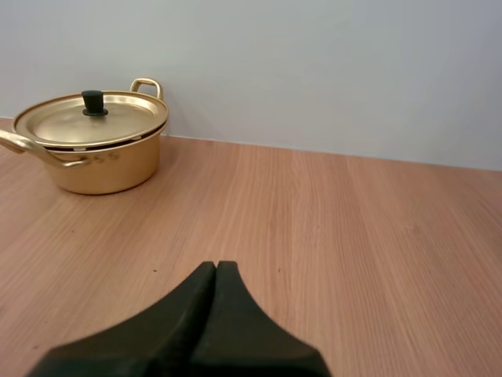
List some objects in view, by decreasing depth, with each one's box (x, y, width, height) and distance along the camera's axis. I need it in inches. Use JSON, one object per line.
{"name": "gold pot lid", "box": [13, 79, 156, 69], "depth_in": 13.7}
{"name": "gold pot", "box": [0, 79, 169, 115], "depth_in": 12.1}

